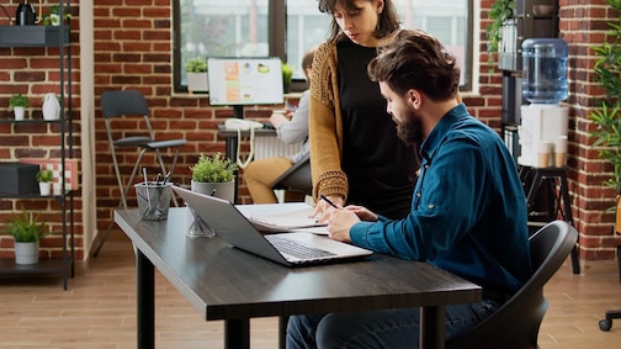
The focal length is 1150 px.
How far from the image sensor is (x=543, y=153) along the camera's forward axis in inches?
270

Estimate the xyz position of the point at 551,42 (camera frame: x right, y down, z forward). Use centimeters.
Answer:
(149, -82, 708)

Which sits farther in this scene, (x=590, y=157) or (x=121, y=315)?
(x=590, y=157)

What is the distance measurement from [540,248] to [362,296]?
931 mm

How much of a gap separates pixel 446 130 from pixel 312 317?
0.63m

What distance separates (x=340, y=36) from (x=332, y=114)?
10.2 inches

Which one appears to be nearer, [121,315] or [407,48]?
[407,48]

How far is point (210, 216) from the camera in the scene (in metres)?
2.94

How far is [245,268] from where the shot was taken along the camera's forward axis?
8.92 ft

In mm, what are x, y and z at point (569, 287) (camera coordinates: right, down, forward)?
(1444, 631, 6381)

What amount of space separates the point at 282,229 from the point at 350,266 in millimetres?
437

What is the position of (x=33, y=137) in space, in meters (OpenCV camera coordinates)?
(-1.58, -0.21, 6.58)

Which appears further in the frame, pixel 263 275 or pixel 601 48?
pixel 601 48

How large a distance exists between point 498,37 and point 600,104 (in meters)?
1.38

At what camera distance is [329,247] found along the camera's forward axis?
292cm

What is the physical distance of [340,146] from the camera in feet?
12.4

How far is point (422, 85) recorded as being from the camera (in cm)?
296

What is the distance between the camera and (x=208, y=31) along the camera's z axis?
8.62 m

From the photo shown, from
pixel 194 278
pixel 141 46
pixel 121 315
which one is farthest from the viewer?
pixel 141 46

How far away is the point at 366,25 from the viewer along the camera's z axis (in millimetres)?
3671

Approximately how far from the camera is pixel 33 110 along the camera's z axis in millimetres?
6537

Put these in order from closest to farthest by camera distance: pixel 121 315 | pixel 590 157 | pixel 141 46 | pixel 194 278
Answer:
1. pixel 194 278
2. pixel 121 315
3. pixel 590 157
4. pixel 141 46

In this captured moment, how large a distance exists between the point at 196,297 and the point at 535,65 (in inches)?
202
